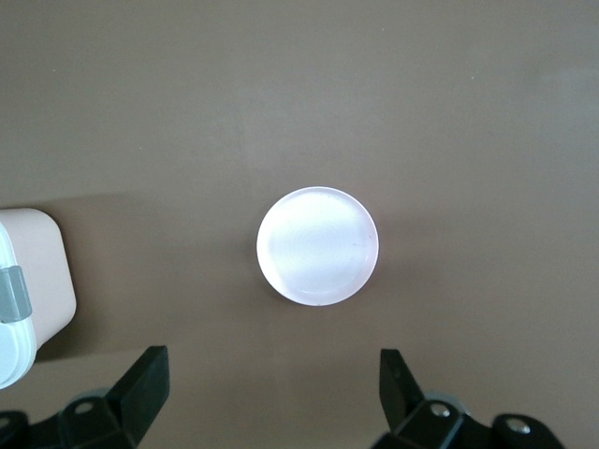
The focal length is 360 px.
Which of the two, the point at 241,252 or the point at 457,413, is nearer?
the point at 457,413

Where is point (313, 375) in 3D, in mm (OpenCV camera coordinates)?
(19, 250, 604)

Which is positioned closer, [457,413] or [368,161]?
[457,413]

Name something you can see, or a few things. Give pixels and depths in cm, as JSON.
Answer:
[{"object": "pink plate", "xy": [318, 245], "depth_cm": 56.8}, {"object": "white box", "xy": [28, 291], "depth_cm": 44.6}]

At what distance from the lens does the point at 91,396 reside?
116mm

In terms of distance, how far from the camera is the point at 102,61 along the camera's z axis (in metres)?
0.530

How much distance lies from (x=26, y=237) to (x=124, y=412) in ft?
1.549

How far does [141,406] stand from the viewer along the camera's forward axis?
12.5 centimetres

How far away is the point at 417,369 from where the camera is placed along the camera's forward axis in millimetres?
603

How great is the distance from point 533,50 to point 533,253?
1.015 feet

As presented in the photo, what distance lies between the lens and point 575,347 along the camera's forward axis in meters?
0.597

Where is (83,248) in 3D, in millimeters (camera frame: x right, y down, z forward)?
(-347, 35, 572)

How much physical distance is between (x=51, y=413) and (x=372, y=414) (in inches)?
21.67

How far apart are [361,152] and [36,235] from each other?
47.7 centimetres

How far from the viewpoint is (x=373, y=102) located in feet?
1.771

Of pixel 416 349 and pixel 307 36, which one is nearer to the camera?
pixel 307 36

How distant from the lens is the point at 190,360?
1.970 feet

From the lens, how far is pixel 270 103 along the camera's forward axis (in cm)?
54.0
